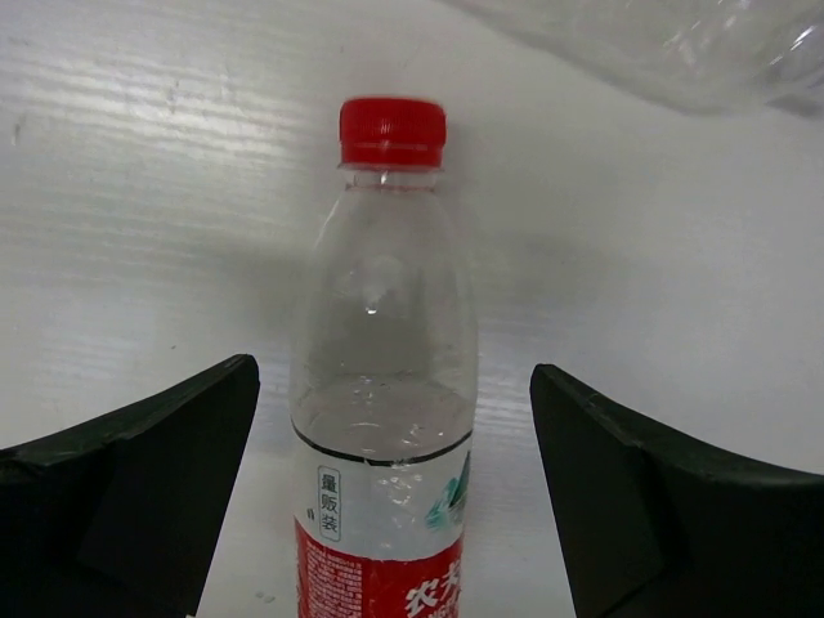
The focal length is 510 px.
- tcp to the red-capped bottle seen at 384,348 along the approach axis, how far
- 3.6 centimeters.
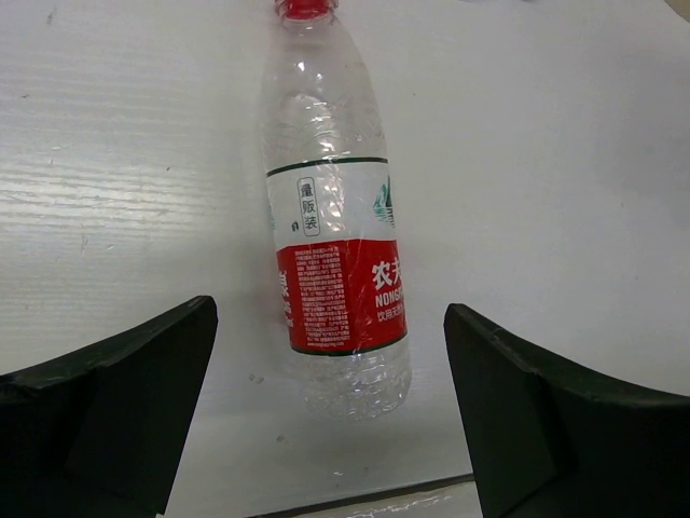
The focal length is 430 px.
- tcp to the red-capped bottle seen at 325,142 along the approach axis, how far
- 8.1 centimeters.
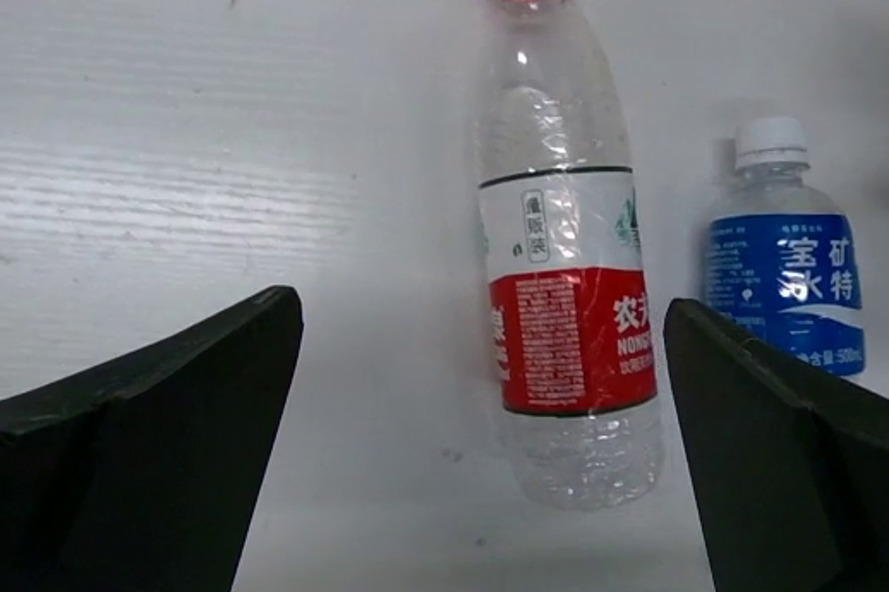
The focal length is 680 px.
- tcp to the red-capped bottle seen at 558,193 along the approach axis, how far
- 8.6 centimeters.
